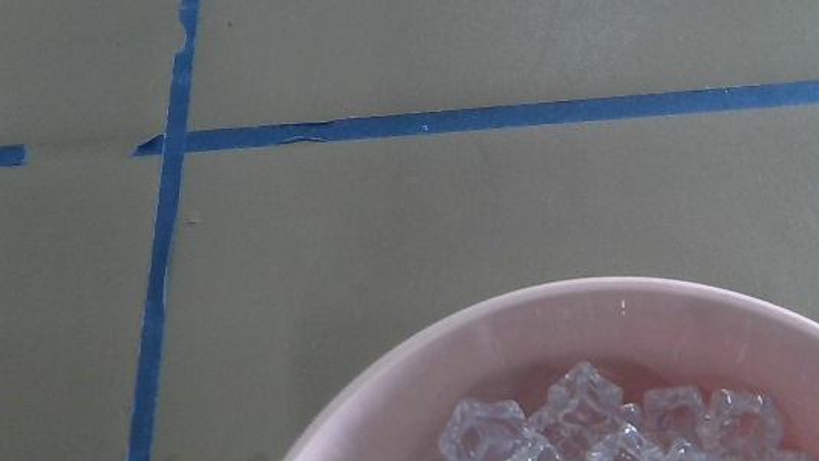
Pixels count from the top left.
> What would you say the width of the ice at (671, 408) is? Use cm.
Best guess: 1.8 centimeters.
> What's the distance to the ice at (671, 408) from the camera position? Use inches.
8.9 inches, roughly.
